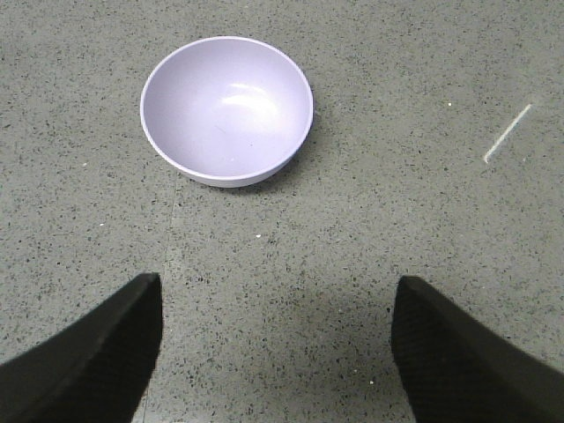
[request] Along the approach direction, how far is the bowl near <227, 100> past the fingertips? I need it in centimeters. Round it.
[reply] 30 cm
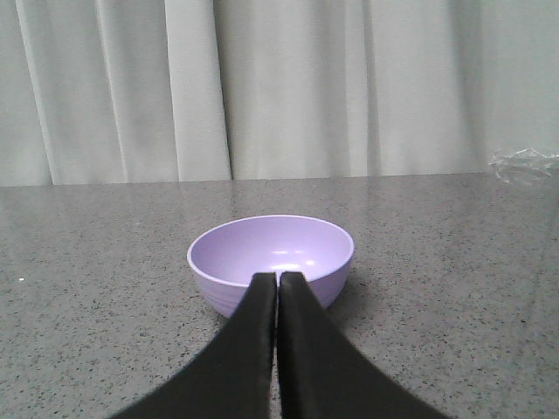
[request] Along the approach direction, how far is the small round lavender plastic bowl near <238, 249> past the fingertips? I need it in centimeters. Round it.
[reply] 25 cm
